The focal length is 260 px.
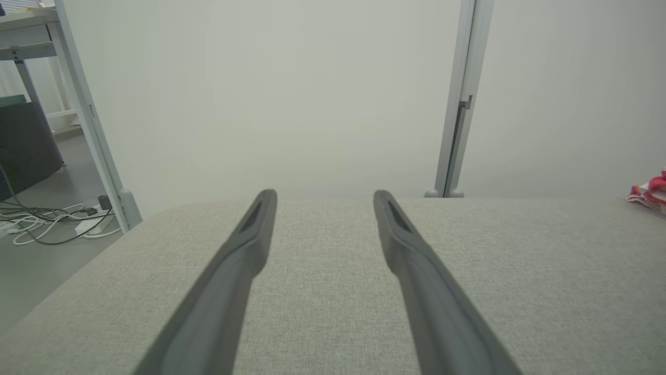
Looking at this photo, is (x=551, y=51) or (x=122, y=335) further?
(x=551, y=51)

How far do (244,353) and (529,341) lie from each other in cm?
23.1

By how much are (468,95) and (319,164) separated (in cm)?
42.5

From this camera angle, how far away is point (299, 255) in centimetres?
30.9

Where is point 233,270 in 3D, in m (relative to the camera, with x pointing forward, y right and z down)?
(0.068, -0.027, 0.025)

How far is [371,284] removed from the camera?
26.2cm

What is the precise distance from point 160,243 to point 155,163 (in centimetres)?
52.4

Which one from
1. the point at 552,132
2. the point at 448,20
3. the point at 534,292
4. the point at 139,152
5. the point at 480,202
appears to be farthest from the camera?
the point at 139,152

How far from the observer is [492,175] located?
722 mm

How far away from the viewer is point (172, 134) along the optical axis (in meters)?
0.725

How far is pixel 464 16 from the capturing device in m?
0.569

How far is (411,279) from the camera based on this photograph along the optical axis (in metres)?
0.068

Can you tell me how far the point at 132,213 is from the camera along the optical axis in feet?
2.842

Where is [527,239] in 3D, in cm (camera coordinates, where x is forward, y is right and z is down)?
(31.6, 24.5, 7.7)

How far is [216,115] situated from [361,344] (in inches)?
26.38

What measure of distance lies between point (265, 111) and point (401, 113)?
0.359 m

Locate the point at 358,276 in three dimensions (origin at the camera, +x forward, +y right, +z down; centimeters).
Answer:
(27.3, 2.7, 10.5)

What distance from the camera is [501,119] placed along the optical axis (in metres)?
0.656

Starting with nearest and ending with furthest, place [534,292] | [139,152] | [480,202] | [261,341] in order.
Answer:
1. [261,341]
2. [534,292]
3. [480,202]
4. [139,152]

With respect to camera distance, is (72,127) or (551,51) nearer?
(551,51)

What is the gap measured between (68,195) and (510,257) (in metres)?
1.935

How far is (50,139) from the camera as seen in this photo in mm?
1520

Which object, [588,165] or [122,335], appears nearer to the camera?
[122,335]
